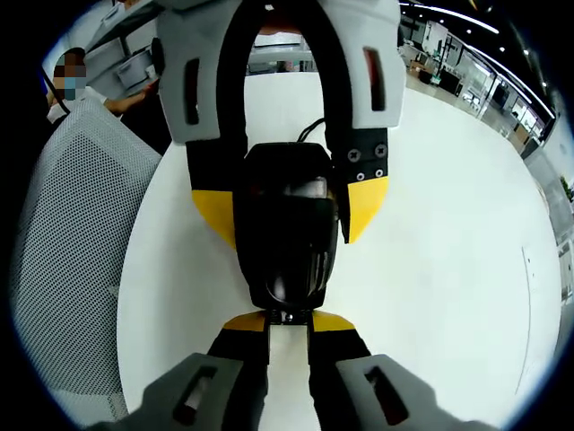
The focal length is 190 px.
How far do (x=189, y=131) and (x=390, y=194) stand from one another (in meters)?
0.17

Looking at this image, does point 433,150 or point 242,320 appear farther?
point 433,150

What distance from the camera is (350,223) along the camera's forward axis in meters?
0.10

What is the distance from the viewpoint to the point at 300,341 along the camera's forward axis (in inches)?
4.44

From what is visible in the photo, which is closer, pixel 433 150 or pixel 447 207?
pixel 447 207

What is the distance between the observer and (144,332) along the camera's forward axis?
110 mm

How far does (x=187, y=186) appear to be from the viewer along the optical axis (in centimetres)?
18.0

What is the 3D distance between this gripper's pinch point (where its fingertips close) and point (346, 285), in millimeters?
41

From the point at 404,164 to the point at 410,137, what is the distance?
7.2cm

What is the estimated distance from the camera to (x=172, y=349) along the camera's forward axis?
106mm

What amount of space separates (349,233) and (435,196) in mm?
149

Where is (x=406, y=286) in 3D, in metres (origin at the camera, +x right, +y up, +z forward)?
(0.095, -0.053, 0.126)

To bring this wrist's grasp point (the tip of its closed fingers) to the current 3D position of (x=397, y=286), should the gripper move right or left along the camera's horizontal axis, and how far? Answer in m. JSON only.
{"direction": "right", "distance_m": 0.082}

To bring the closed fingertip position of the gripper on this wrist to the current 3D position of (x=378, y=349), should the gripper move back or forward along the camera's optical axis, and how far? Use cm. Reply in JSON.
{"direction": "back", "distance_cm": 2.0}

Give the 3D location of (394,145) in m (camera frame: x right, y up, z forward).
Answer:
(0.134, 0.099, 0.203)

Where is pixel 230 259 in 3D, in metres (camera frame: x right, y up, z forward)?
(-0.047, -0.030, 0.142)

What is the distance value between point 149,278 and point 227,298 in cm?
8.3

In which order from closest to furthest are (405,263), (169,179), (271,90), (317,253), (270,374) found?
(317,253)
(270,374)
(405,263)
(169,179)
(271,90)

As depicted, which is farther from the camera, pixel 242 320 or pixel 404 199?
pixel 404 199

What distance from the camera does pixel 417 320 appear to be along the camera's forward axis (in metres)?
0.11

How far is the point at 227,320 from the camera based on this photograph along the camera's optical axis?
12.1 cm

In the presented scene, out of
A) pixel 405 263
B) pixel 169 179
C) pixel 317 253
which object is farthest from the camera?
pixel 169 179

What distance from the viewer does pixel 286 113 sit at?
0.23 meters

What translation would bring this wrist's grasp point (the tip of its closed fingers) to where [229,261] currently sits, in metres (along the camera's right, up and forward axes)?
(-0.052, 0.030, 0.016)

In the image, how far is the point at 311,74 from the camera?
32.0 centimetres

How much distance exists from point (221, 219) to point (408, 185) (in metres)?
0.18

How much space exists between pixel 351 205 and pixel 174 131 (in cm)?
8.7
